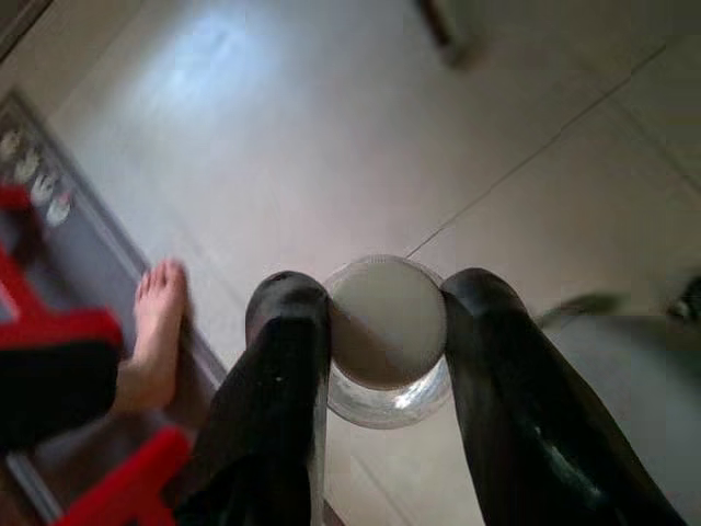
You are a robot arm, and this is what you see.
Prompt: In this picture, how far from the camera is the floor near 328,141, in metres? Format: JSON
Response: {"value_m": 0.677}

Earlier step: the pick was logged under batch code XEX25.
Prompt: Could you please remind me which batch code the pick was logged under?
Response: Batch code XEX25.

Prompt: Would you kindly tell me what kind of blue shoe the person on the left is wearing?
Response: The person isn't wearing a blue shoe there; the visible foot is bare.

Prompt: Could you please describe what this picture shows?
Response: Two dark gripper fingers hold a clear container with a round, pale lid above a light tiled floor, with a person's bare foot and some red objects at the left.

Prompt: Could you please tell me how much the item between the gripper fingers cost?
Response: Sorry, the photo can't show that.

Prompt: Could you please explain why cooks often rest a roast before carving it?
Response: Resting lets the juices settle back into the meat, so less is lost when it is carved.

